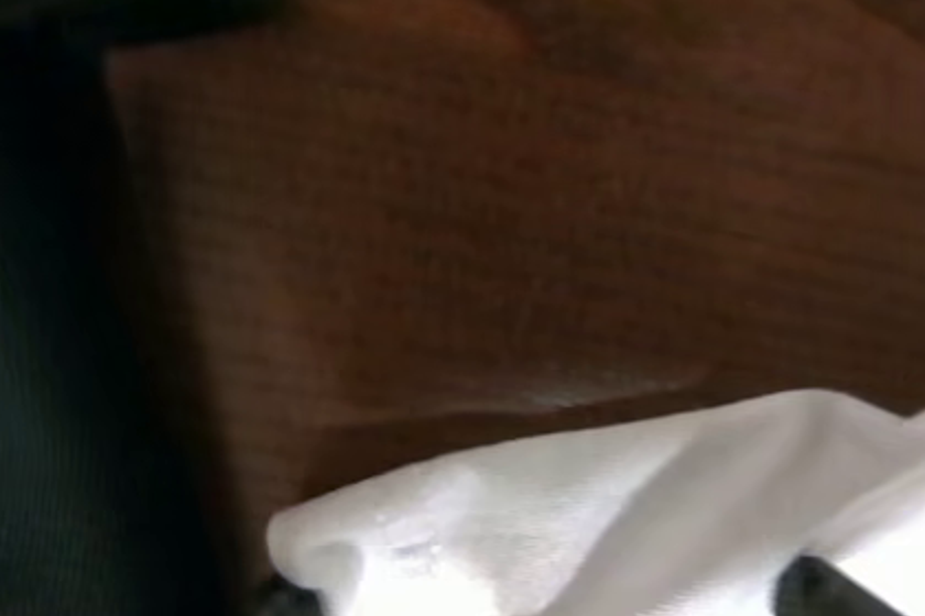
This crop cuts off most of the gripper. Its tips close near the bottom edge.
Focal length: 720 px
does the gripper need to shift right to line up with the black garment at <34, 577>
No.
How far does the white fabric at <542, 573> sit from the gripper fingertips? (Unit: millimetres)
7
